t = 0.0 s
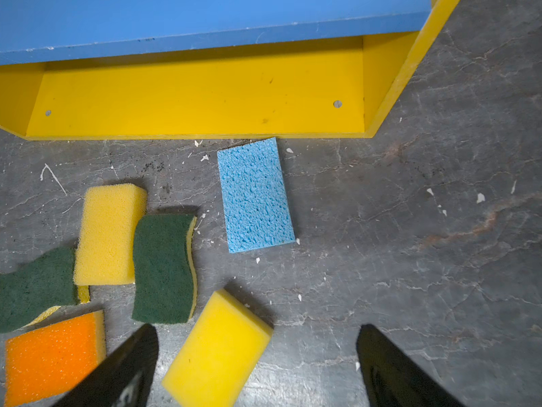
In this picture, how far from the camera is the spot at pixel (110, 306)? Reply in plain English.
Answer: Approximately 0.269m.
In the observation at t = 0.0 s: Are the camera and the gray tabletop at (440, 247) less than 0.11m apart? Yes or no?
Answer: no
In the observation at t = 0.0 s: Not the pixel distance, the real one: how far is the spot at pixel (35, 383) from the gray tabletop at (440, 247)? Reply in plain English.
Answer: Looks like 0.463m.
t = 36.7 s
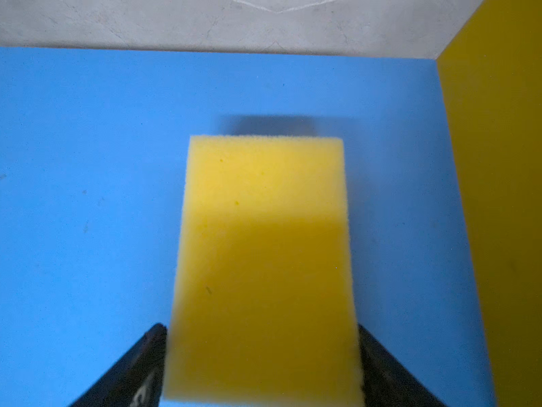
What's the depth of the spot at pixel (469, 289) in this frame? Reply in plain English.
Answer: 0.119m or so.
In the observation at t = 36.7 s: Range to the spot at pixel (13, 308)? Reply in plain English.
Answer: I'd estimate 0.109m.
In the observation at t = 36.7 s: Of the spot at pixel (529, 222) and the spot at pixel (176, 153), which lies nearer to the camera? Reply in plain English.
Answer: Pretty sure it's the spot at pixel (529, 222).
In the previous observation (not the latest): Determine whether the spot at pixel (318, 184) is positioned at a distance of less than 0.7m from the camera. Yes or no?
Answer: yes
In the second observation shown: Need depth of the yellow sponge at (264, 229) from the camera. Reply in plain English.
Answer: Roughly 0.091m from the viewpoint.
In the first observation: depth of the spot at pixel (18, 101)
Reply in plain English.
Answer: It's 0.315m away.
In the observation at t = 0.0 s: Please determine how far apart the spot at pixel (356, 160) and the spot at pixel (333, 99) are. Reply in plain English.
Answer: It's about 0.076m.
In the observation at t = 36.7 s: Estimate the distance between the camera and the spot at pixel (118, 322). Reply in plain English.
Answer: Somewhere near 0.110m.
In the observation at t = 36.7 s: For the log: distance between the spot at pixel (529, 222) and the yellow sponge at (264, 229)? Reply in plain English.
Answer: I'd say 0.108m.
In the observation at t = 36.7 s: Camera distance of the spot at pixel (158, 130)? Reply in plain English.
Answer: I'd say 0.138m.
